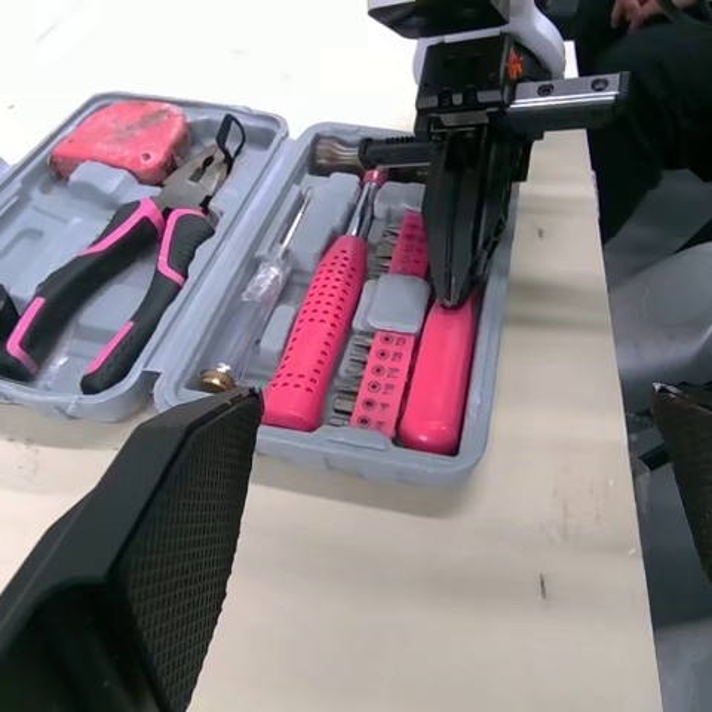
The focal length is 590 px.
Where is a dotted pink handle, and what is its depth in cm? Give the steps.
Position in the image: (294, 396)
Edges: (294, 325), (344, 340)
Size in pixels = sqrt((344 - 294)**2 + (340 - 325)**2) = 52 px
Actual size ~ 2.0 cm
Distance from the camera = focal length * actual size / size in pixels = 590 * 2.0 / 52 = 22.7 cm
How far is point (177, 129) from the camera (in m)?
0.311
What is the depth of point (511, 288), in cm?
27.5
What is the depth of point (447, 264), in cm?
22.9
